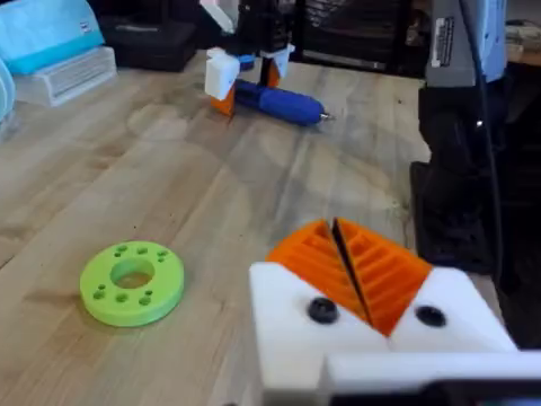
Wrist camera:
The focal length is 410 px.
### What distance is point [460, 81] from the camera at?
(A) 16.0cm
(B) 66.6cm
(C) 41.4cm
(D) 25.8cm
(C) 41.4cm

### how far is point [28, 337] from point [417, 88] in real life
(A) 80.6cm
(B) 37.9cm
(A) 80.6cm

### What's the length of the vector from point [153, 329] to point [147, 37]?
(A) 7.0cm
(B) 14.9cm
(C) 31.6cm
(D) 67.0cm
(D) 67.0cm

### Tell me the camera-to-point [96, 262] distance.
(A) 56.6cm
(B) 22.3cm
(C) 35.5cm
(C) 35.5cm

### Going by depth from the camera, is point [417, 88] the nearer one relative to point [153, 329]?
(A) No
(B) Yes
(A) No

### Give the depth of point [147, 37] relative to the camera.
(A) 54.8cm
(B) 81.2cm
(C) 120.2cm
(B) 81.2cm

